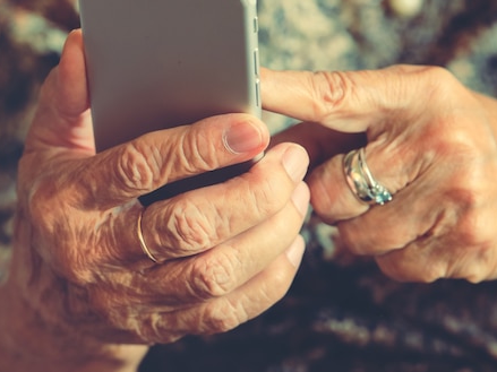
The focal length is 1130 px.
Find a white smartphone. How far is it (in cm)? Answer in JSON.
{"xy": [164, 40], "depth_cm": 41.7}
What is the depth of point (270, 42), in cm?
57.5
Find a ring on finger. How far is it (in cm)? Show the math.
Position in the image: (363, 179)
Edge pixels: (346, 154), (380, 204)
Apparent span = √((380 − 346)² + (204 − 154)²) = 60 px
Actual span ≈ 2.5 cm
Distance = focal length × actual span / apparent span = 1130 × 2.5 / 60 = 47.1 cm
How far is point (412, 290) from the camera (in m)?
0.567
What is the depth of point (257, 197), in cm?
42.8
